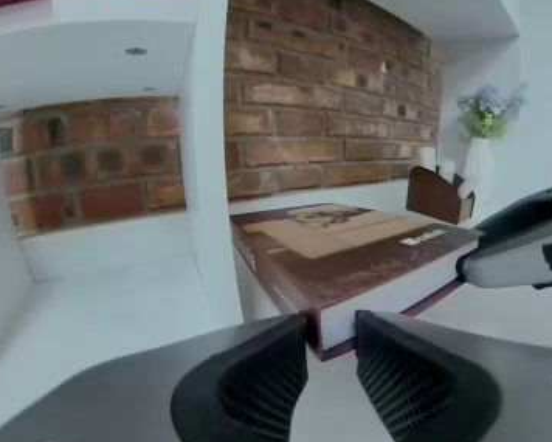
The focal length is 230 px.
[request] Under 18 cm from the camera, the point at x=141, y=157?
[reply] No.
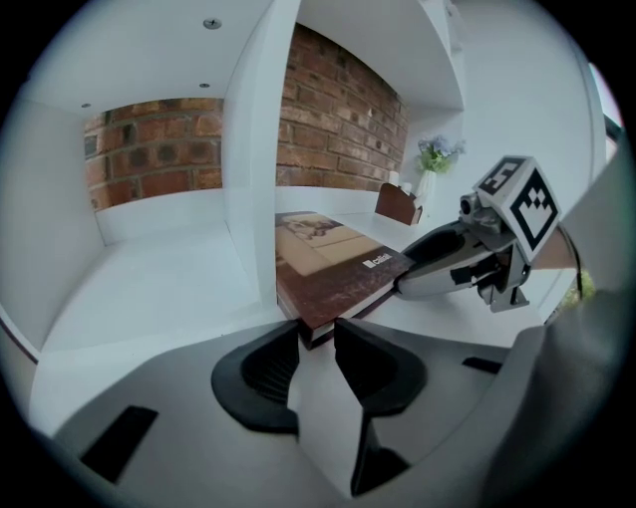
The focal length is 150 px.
[request] Under 20 cm from the camera, the point at x=280, y=269?
[reply] Yes.
